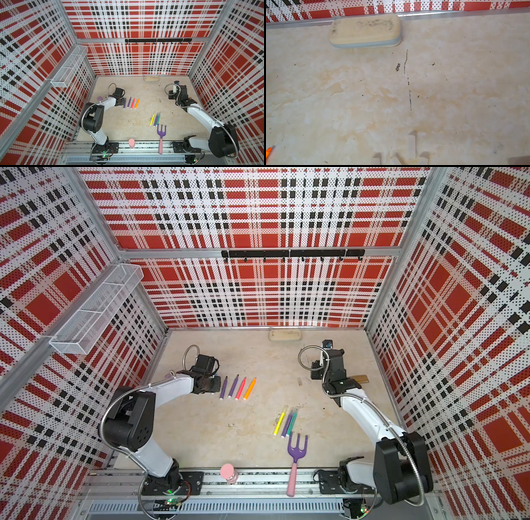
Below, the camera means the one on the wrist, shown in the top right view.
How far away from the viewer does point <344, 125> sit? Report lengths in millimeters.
Point <344, 125> sits about 292 millimeters away.
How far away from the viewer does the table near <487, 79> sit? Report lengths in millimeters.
The table near <487, 79> sits about 304 millimeters away.
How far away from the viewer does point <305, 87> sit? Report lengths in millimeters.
Point <305, 87> sits about 353 millimeters away.
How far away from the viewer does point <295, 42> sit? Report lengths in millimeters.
Point <295, 42> sits about 439 millimeters away.
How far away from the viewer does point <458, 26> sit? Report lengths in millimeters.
Point <458, 26> sits about 389 millimeters away.
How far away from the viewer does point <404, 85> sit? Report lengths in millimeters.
Point <404, 85> sits about 321 millimeters away.
